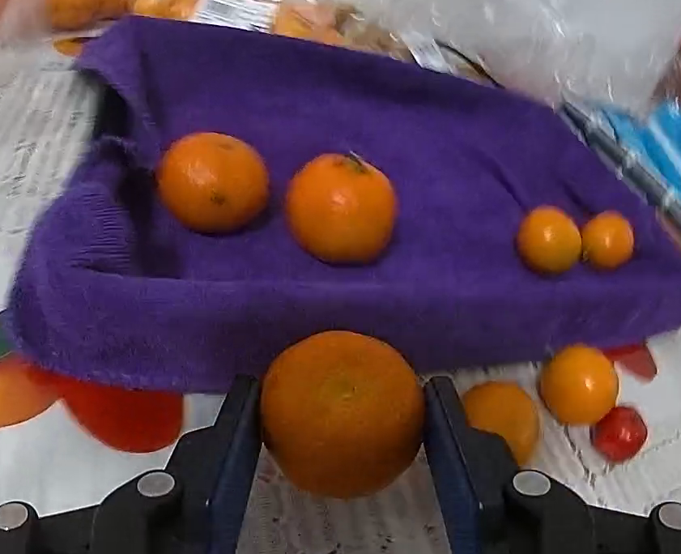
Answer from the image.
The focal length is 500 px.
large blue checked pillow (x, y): can't see any large blue checked pillow
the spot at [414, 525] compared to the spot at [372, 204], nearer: the spot at [414, 525]
